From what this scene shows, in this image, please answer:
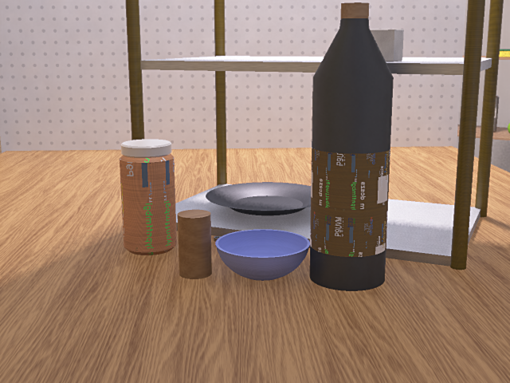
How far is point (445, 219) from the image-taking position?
38.33 inches

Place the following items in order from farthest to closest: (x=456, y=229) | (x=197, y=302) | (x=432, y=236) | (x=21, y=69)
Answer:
(x=21, y=69) > (x=432, y=236) > (x=456, y=229) > (x=197, y=302)

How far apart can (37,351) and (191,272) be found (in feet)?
0.723

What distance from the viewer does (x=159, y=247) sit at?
2.799 ft

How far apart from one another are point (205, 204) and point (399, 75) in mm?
829

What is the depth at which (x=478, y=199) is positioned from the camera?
3.390 feet

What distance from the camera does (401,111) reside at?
67.23 inches

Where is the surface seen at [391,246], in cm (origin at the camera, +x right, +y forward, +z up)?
(17.7, 85.0, -7.1)

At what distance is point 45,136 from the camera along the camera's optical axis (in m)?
1.680

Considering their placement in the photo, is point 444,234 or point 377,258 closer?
point 377,258

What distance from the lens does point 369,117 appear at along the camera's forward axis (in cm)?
69.1

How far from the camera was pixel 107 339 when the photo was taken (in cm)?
61.6

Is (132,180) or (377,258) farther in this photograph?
(132,180)

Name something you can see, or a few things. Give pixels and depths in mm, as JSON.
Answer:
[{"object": "cylinder", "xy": [194, 244], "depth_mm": 761}, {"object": "bottle", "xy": [351, 158], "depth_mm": 699}]

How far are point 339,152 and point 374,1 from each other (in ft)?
3.470

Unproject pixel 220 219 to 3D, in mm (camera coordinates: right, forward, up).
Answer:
(-52, 978, -42)

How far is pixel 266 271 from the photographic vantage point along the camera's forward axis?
0.738 metres

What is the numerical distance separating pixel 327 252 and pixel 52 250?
1.251 feet
